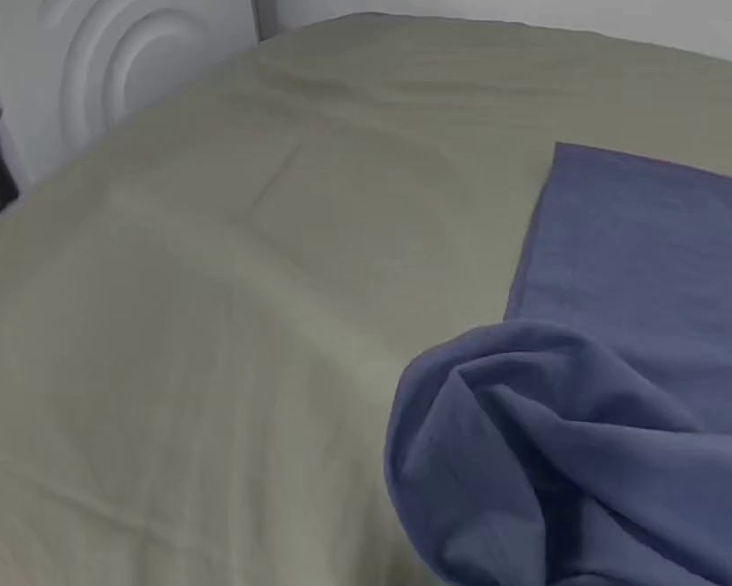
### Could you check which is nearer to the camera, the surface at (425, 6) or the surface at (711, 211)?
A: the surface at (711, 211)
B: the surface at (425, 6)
A

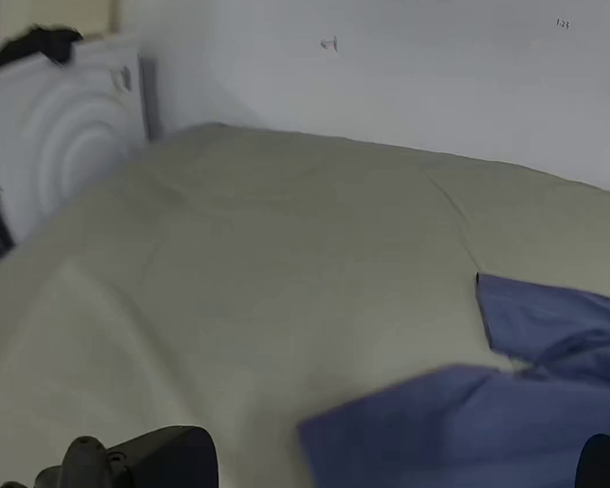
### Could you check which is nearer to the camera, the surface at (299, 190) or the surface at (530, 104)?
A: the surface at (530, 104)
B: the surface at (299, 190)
B

